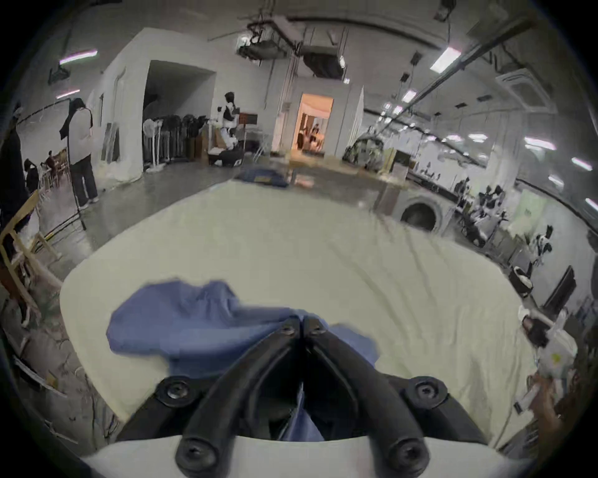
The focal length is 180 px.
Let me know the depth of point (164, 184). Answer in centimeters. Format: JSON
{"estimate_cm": 229.2}

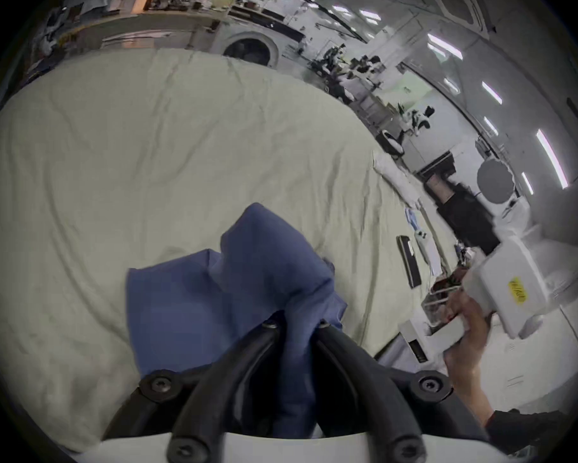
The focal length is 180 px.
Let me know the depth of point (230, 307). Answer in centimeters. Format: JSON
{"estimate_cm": 17.5}

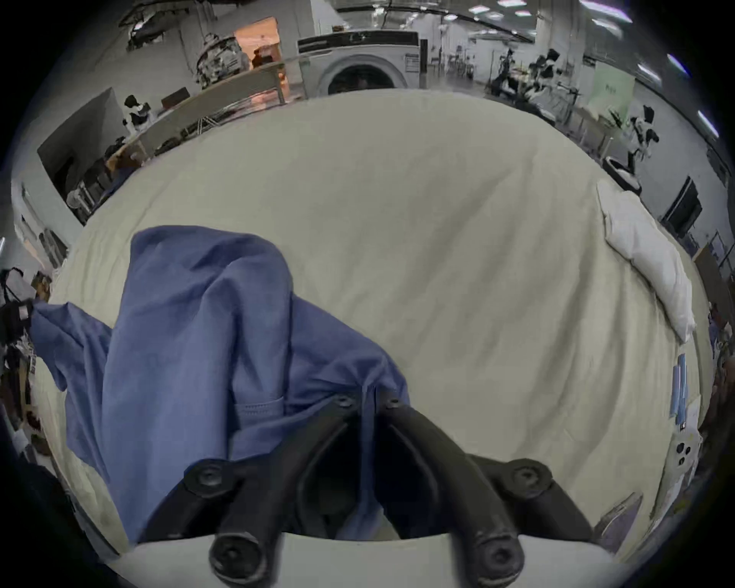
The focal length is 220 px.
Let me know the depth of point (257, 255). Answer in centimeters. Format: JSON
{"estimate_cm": 13.4}

